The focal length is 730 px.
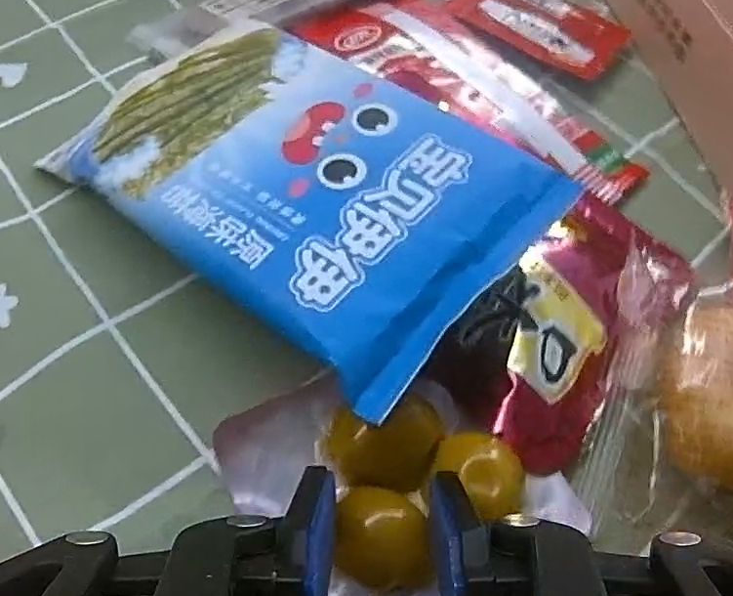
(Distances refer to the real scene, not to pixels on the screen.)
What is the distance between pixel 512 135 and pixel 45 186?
0.160m

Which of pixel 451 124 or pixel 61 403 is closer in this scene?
pixel 61 403

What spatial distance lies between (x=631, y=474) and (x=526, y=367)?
0.141 ft

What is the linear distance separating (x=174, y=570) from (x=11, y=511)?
104mm

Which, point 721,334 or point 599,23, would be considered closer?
point 721,334

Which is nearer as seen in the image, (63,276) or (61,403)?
(61,403)

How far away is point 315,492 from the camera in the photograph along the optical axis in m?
0.119

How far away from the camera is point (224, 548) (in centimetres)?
9.1

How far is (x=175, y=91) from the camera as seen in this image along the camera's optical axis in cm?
22.0

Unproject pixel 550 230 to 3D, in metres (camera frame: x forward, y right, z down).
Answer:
(0.195, 0.050, -0.019)

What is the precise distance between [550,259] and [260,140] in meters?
0.091

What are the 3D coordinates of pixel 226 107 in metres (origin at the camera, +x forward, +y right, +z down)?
(0.215, -0.043, -0.058)

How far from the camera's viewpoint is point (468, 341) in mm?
196

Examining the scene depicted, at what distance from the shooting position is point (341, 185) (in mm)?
196

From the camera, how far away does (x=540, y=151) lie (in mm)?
249

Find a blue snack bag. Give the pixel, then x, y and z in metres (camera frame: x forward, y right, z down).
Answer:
(316, 196), at (0.194, -0.013, -0.027)

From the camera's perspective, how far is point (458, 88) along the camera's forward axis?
0.849 ft

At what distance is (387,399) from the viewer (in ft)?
0.543
